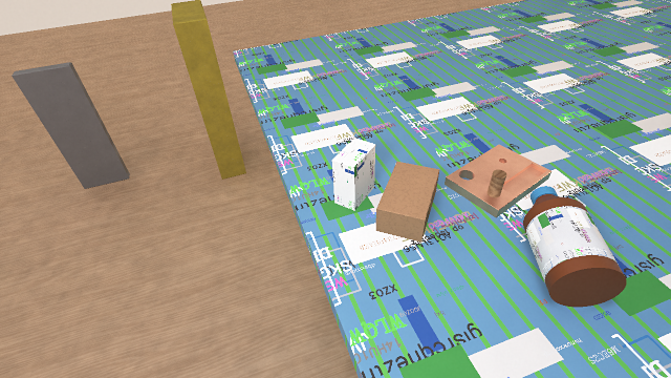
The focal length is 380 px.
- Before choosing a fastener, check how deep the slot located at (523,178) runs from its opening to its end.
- 0.6 centimeters
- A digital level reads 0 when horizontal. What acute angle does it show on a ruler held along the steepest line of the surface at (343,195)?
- 90 deg
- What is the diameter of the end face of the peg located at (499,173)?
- 1.7 centimeters
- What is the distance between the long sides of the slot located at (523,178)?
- 2.4 centimeters
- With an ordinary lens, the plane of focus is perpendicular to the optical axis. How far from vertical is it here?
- 42 deg
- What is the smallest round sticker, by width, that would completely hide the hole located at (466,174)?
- 2.2 centimeters
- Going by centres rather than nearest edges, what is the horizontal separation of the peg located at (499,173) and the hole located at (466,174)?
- 4.9 centimeters
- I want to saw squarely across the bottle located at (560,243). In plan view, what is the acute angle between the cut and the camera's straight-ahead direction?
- 85 deg
